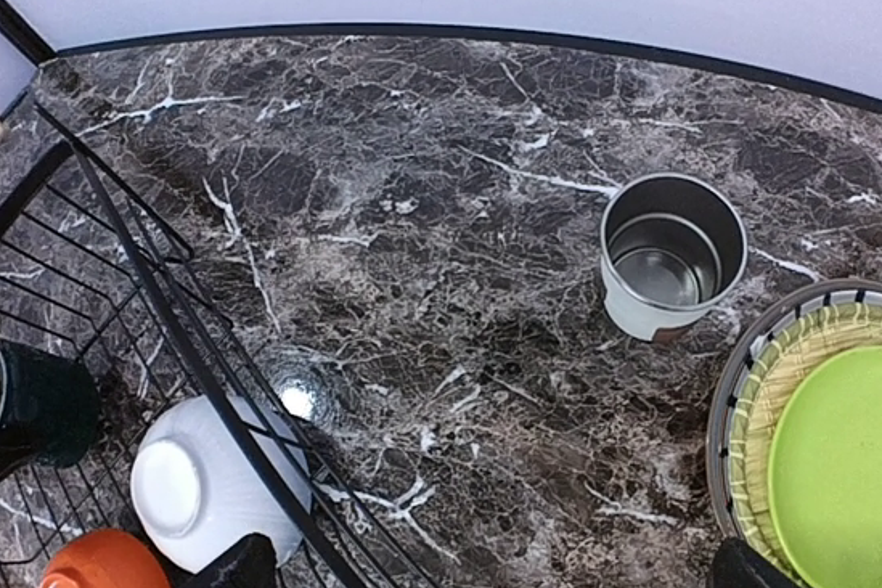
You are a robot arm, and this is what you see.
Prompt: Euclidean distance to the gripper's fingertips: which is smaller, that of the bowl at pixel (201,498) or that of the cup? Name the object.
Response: the bowl

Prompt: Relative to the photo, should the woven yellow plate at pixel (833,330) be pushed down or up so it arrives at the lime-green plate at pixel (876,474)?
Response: down

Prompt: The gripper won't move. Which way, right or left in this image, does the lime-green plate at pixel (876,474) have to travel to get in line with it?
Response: left

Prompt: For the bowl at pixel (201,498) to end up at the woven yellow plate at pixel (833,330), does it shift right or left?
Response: right

